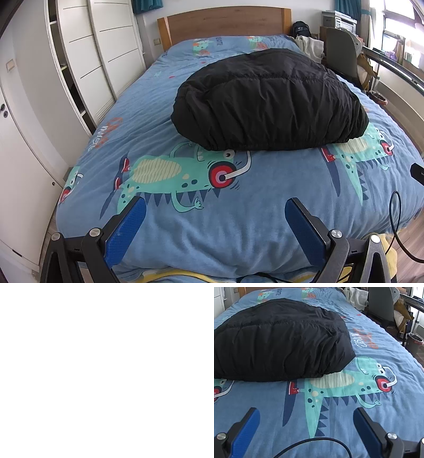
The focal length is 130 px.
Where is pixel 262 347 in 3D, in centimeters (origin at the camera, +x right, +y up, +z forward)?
(-15.1, 6.8, 33.5)

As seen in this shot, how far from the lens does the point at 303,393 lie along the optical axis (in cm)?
36.9

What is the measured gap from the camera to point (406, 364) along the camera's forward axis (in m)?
0.49

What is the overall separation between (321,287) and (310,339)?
69.84 inches

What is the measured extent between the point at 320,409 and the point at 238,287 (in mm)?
2201

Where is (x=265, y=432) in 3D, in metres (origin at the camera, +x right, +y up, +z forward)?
(-0.125, -0.144, 0.281)

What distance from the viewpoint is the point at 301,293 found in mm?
1416

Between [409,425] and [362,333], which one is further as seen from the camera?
[362,333]

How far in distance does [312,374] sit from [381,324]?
134.1 centimetres

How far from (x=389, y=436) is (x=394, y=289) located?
155.5 cm

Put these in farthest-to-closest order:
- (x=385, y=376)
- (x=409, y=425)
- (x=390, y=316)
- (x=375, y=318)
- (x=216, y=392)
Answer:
(x=375, y=318) → (x=390, y=316) → (x=385, y=376) → (x=216, y=392) → (x=409, y=425)

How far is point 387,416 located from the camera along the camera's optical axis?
32.4 centimetres

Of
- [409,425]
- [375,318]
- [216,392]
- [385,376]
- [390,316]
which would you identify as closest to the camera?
[409,425]

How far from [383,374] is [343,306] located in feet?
3.33

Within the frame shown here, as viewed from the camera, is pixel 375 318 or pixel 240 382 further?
pixel 375 318

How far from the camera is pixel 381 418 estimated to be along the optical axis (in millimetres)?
320

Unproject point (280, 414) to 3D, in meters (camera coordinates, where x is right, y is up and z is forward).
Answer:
(-0.095, -0.107, 0.317)

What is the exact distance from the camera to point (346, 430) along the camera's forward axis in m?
0.30

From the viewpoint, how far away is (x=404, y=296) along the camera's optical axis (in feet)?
4.02

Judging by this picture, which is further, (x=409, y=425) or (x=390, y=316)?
(x=390, y=316)

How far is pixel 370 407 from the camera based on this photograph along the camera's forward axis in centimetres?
34.2

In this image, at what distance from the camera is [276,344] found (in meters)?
0.34

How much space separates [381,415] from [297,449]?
0.776 feet
